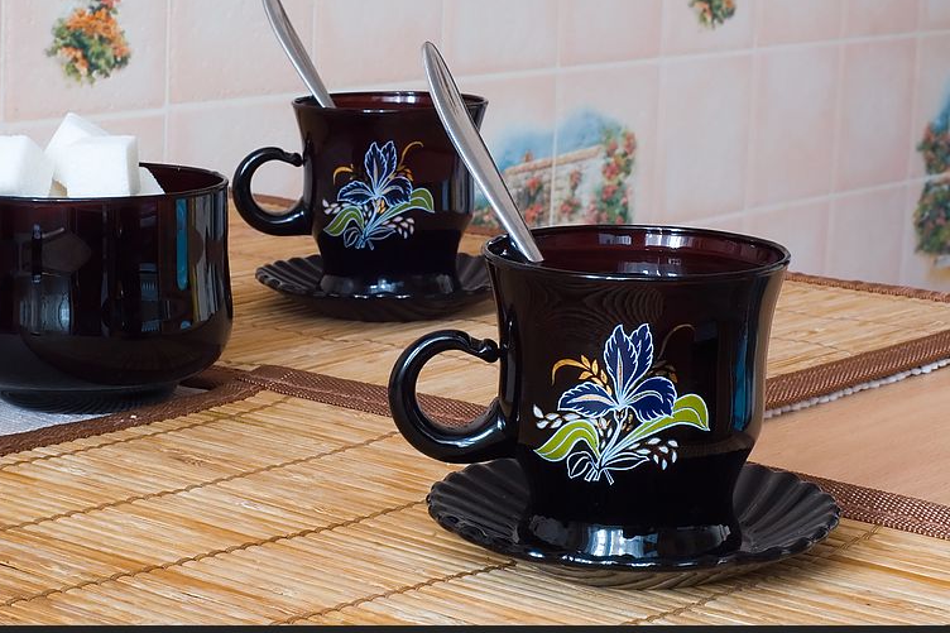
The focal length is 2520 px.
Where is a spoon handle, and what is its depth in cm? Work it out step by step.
Location: (476, 150)
Edges: (423, 44), (532, 262)
Apparent span = √((532 - 423)² + (262 - 44)²) = 244 px
Real span ≈ 8.6 cm
Depth = focal length · real span / apparent span = 2520 · 8.6 / 244 = 88.8 cm
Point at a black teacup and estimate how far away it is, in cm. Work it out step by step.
Location: (617, 382)
Edges: (522, 530), (753, 238)
Apparent span = √((753 - 522)² + (530 - 238)²) = 372 px
Real span ≈ 12.6 cm
Depth = focal length · real span / apparent span = 2520 · 12.6 / 372 = 85.4 cm
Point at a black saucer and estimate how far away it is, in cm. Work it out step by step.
Location: (754, 504)
Edges: (432, 516), (834, 527)
Apparent span = √((834 - 432)² + (527 - 516)²) = 402 px
Real span ≈ 13.9 cm
Depth = focal length · real span / apparent span = 2520 · 13.9 / 402 = 87.1 cm
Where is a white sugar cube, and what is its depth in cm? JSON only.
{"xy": [8, 167], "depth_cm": 100.8}
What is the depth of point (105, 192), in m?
1.014
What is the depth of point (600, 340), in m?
0.838
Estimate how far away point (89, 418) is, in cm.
101.7
